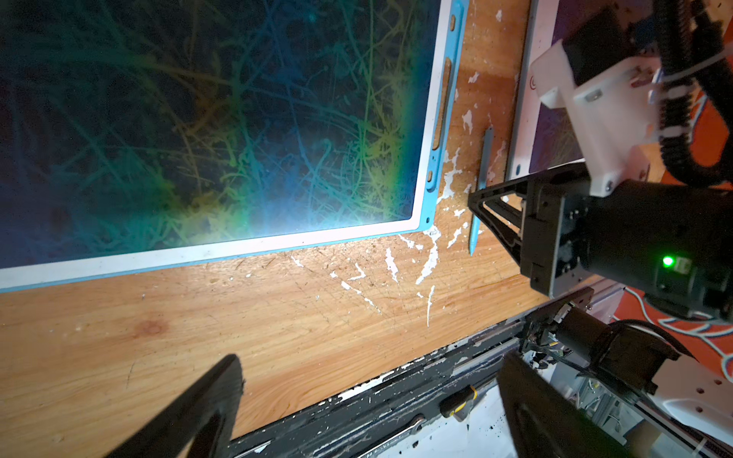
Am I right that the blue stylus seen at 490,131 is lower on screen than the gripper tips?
No.
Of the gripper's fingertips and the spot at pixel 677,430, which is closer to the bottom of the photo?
The spot at pixel 677,430.
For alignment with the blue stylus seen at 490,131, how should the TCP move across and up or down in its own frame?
Right 10.8 cm, then up 5.4 cm.
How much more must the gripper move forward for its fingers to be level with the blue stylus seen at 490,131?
~17.6 cm.
